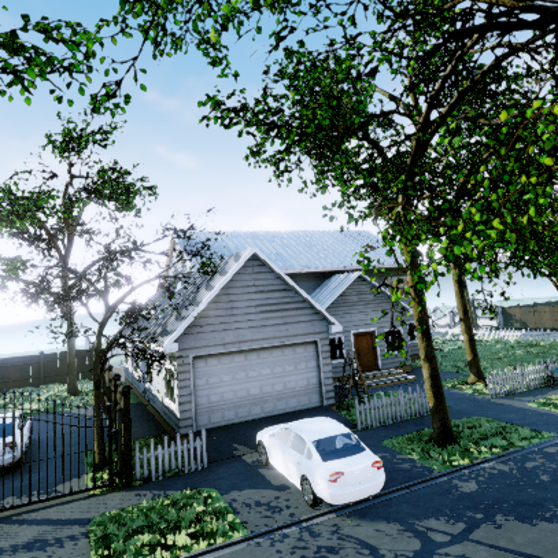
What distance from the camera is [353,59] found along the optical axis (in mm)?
7117

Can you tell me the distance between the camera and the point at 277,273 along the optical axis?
16897 mm

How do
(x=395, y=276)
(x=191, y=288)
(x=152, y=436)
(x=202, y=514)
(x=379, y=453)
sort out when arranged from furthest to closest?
(x=395, y=276) > (x=191, y=288) > (x=152, y=436) > (x=379, y=453) > (x=202, y=514)

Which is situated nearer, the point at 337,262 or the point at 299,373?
the point at 299,373

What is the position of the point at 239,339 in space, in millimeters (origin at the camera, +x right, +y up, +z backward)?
(-1439, -2122, -16239)

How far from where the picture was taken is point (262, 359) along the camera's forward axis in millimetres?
16694

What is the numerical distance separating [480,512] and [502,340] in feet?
97.9

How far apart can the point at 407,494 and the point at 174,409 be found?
323 inches

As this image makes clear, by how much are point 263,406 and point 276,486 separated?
15.4ft

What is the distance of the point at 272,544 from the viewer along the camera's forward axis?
30.7 ft

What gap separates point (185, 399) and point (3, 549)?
6.23 m

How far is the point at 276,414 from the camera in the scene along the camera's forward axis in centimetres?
1672

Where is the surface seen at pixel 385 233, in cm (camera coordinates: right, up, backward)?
(186, 81, -757)

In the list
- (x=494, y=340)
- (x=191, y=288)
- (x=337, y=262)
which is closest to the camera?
(x=191, y=288)

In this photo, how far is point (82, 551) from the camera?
9599mm

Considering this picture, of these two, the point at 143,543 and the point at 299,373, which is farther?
the point at 299,373

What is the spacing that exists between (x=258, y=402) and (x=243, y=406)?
588mm

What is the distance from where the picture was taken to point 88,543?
9882 millimetres

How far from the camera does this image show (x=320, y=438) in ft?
36.9

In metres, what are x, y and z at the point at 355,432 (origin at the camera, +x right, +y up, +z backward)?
(2.65, -5.20, -15.75)

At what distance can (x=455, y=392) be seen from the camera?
19894 millimetres

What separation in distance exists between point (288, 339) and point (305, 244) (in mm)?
13730

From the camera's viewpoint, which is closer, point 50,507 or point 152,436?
point 50,507
